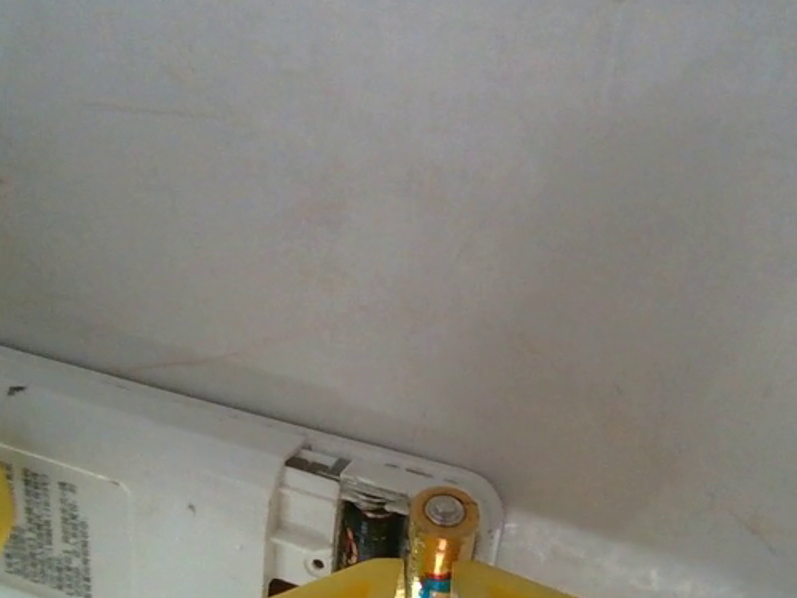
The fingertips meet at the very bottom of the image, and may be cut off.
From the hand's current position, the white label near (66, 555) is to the left.
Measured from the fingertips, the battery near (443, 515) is 0.5 in away.
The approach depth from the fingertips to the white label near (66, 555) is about 0.7 in.
